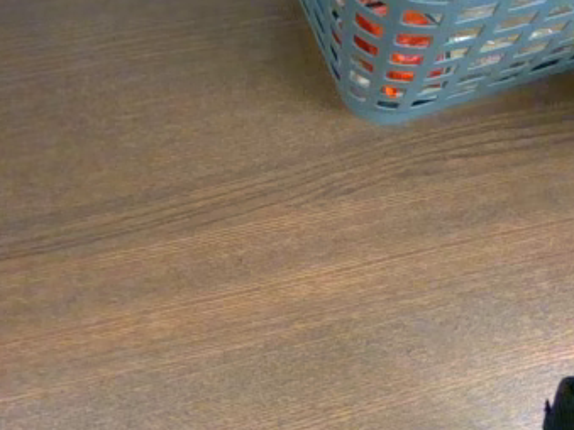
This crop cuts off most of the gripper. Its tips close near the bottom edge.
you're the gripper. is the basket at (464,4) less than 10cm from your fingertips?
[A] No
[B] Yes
[A] No
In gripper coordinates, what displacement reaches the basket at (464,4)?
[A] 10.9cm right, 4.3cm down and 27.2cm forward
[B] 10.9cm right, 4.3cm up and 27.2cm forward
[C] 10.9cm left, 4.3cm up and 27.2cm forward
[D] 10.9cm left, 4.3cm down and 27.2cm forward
[B] 10.9cm right, 4.3cm up and 27.2cm forward
